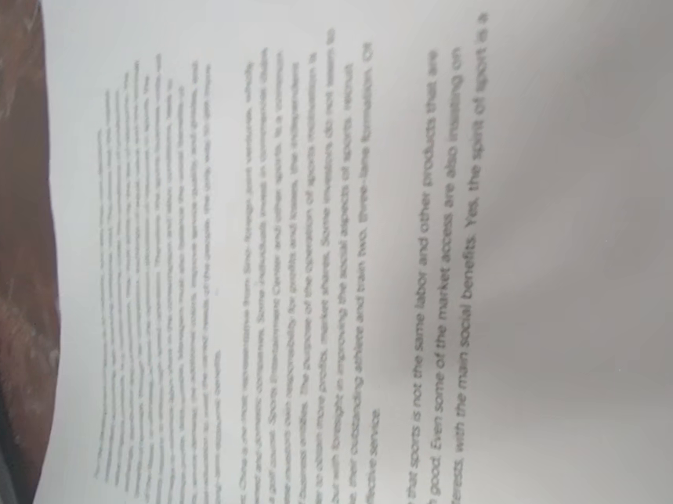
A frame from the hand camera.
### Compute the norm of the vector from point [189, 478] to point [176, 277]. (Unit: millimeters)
Roughly 66 millimeters.

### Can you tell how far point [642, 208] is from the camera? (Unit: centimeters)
The depth is 9.0 centimeters.

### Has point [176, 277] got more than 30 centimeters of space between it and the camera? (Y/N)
N

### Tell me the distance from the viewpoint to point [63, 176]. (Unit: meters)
0.250 meters or so.

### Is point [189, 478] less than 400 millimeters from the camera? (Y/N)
Y

